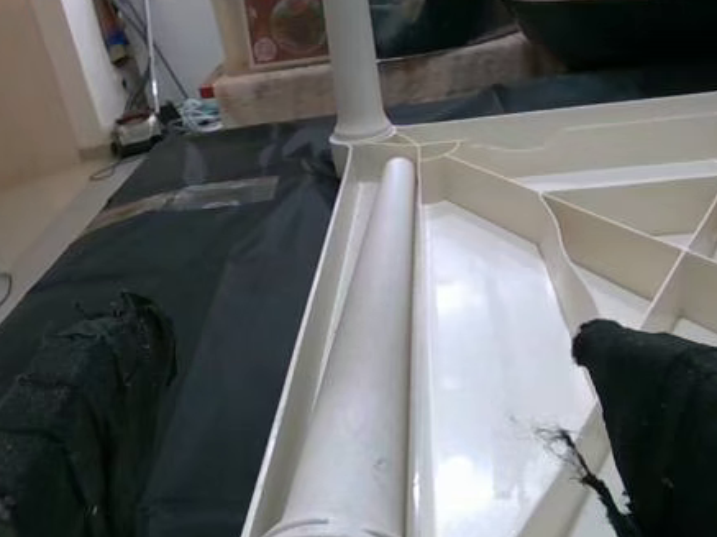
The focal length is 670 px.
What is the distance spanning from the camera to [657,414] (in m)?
0.083

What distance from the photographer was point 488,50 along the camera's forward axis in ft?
3.245

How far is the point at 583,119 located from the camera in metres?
0.480

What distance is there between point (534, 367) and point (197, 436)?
0.482 feet

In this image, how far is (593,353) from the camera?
100mm

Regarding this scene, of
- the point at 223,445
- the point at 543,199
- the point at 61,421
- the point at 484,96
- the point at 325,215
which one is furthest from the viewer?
the point at 484,96

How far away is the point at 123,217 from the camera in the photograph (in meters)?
0.538

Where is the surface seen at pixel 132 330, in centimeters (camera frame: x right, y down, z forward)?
(-3.1, 0.8, 9.0)

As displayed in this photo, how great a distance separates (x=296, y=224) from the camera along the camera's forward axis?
474 millimetres

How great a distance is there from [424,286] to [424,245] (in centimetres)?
4.7

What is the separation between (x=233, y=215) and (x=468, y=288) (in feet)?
0.758

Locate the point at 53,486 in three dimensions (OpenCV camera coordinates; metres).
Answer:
(-0.030, 0.022, 0.066)

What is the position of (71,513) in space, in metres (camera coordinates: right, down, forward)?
(-0.030, 0.025, 0.070)

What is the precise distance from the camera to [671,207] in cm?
35.3

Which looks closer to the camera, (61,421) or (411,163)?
(61,421)

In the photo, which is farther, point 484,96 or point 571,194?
point 484,96

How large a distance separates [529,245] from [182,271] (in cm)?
22.0

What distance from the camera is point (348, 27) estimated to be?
0.488m

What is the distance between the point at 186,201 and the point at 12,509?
1.658ft

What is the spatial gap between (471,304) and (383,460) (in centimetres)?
13.4

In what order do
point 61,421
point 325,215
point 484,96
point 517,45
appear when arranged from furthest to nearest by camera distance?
point 517,45 → point 484,96 → point 325,215 → point 61,421

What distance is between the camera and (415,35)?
0.987 meters

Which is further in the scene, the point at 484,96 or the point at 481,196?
the point at 484,96
